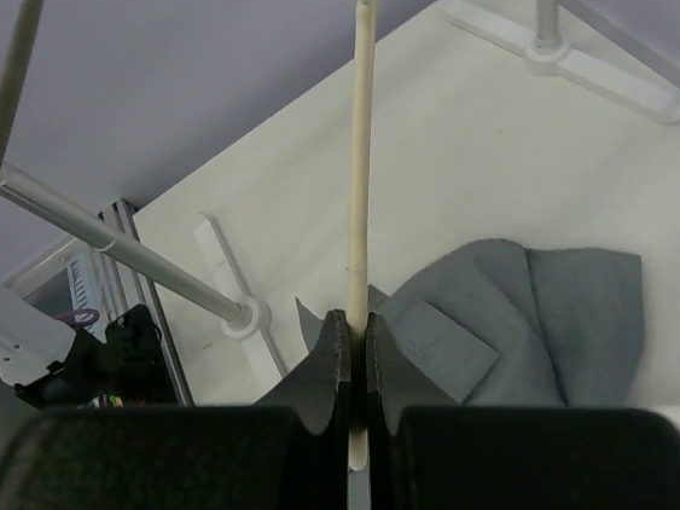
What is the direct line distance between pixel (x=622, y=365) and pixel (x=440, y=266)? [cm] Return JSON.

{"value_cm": 20.4}

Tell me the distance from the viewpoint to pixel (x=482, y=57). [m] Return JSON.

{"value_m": 0.642}

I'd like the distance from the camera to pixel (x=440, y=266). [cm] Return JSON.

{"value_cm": 53.2}

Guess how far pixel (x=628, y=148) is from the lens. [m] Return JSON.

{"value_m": 0.524}

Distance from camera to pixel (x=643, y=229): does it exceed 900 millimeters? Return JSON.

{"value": false}

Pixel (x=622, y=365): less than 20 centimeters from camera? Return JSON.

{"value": false}

